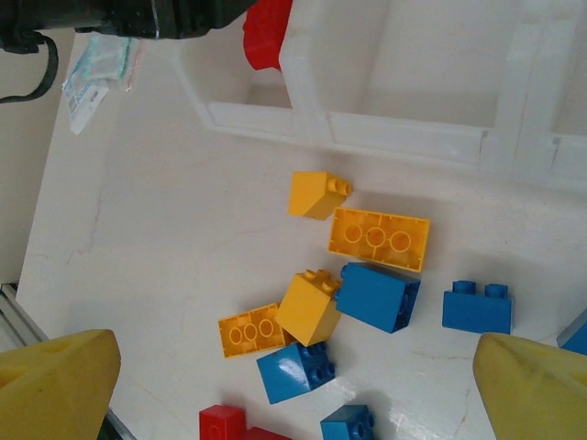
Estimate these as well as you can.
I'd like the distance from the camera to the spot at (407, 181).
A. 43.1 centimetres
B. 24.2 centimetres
B
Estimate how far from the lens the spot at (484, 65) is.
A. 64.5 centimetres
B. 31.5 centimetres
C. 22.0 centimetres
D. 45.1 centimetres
C
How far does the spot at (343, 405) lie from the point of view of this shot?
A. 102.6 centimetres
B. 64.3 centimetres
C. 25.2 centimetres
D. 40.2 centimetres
C
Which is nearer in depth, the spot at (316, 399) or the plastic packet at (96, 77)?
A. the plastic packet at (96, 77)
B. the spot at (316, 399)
B
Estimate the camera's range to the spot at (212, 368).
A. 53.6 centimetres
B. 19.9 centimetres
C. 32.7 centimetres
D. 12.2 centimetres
C
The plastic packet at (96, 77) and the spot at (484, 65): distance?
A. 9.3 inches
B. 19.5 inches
B
